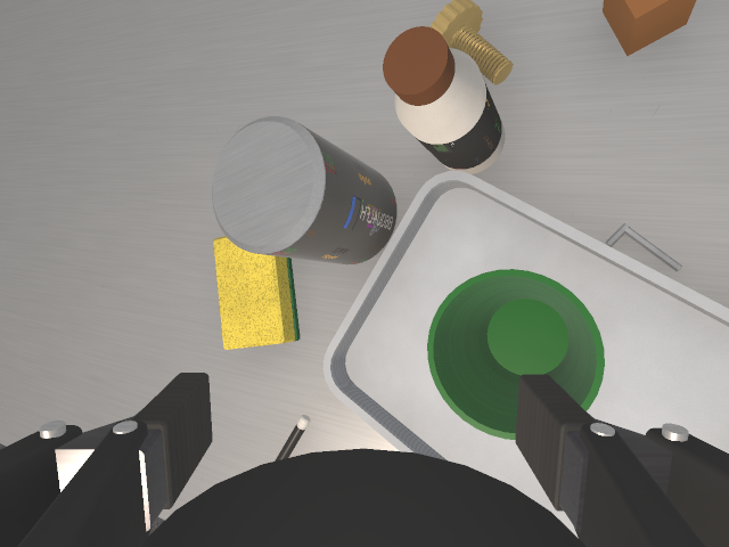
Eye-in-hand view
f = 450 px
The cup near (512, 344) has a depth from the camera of 28.0 centimeters.
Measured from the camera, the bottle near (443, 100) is 21.0 centimeters away.
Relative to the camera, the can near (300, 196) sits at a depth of 22.7 centimeters.
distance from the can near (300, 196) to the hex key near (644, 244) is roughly 19.4 centimeters
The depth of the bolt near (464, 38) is 28.1 centimeters.
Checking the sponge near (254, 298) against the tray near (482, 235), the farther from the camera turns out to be the sponge.
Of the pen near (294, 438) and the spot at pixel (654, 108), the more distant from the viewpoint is the pen near (294, 438).
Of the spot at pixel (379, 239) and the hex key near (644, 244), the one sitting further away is the spot at pixel (379, 239).
